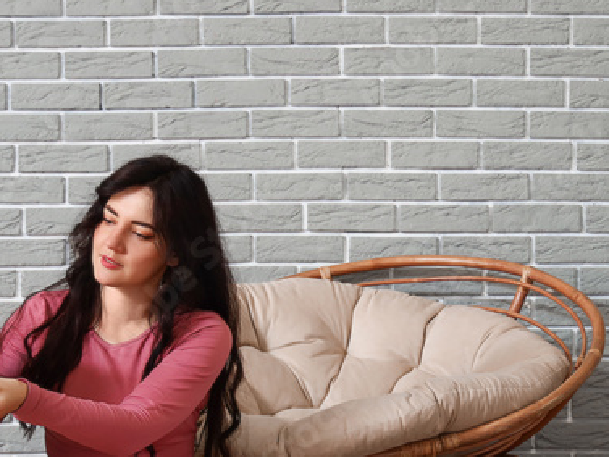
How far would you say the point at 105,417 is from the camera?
201 centimetres

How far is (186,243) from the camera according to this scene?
2.21 meters

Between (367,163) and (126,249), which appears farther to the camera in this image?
(367,163)

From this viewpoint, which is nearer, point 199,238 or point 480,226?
point 199,238

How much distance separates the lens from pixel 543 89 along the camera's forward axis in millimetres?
3149

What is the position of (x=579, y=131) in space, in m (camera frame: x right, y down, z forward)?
(0.71, -0.25, 3.14)

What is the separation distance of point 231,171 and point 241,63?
28 cm

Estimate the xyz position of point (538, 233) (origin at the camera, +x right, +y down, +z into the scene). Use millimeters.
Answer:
(605, 13, 3131)

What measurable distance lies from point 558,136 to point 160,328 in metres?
1.37

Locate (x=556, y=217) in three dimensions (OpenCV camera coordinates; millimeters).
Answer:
(650, -29, 3131)

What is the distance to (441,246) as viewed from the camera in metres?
3.13

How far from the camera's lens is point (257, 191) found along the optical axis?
10.3 ft

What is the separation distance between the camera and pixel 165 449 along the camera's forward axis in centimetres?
220

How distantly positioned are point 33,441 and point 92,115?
0.85 metres

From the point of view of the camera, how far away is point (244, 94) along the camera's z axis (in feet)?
10.3

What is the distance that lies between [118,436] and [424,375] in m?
0.96

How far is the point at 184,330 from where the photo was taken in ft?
7.27

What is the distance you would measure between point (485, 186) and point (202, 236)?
1113 millimetres

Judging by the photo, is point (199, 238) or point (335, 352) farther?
point (335, 352)

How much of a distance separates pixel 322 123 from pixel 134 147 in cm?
48

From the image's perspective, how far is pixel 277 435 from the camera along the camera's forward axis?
7.82 ft
